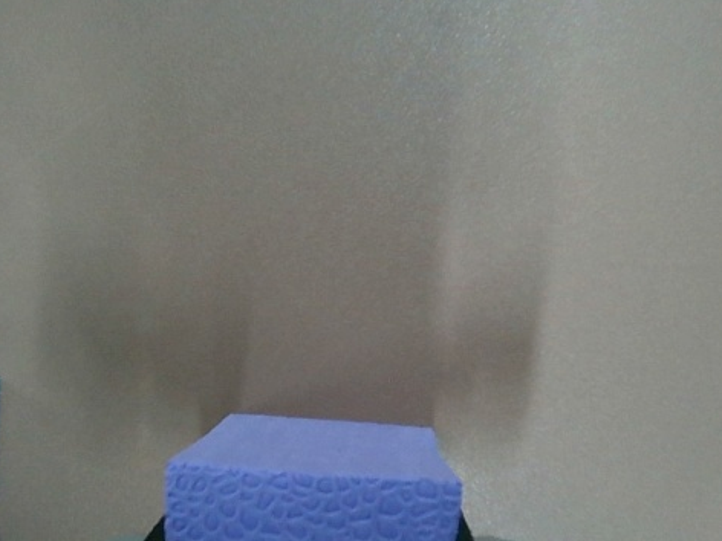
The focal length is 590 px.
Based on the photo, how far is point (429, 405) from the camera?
0.170 m

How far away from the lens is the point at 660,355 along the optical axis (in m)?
0.169

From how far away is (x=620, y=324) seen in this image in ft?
0.553

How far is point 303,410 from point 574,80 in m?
0.121

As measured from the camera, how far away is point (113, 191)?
6.73 inches

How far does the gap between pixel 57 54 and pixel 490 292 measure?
141 mm

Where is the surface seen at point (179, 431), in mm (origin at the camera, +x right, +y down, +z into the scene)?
(-54, 48, 172)

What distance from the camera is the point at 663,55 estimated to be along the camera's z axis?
0.547ft

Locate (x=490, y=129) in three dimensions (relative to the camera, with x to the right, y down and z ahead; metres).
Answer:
(0.036, -0.039, 0.168)

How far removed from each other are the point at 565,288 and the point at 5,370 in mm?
166

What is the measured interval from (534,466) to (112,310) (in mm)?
131

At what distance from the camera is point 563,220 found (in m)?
0.168

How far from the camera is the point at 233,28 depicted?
16.9cm

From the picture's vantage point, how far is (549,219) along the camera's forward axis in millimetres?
168

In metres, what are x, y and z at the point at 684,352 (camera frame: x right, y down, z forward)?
(0.093, 0.024, 0.168)

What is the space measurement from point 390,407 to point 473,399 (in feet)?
0.079

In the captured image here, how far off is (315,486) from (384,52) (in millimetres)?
118

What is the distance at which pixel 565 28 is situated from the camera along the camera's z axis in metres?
0.167
